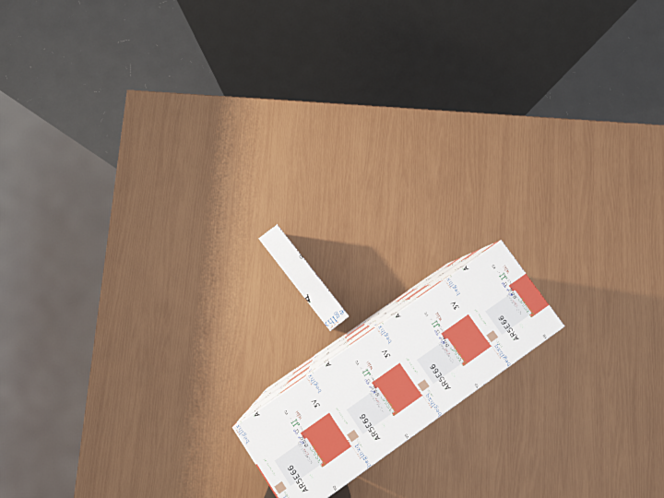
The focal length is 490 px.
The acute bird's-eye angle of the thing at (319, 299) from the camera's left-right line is 52 deg.
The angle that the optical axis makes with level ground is 82 deg.
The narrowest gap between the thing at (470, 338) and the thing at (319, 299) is 0.014 m.
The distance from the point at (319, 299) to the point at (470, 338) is 0.175 m.
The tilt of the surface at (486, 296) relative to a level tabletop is 0 deg.
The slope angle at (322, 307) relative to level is 0 deg.
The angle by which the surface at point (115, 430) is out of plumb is 90 deg.
